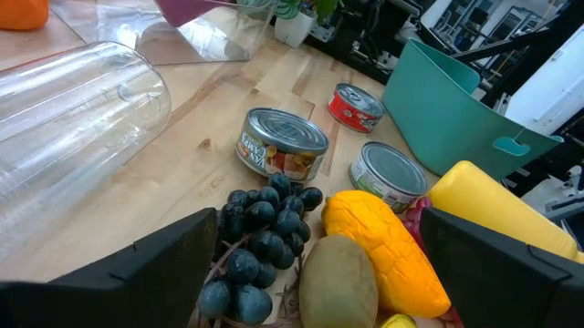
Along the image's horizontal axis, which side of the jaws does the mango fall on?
Right
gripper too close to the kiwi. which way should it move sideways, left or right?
Left
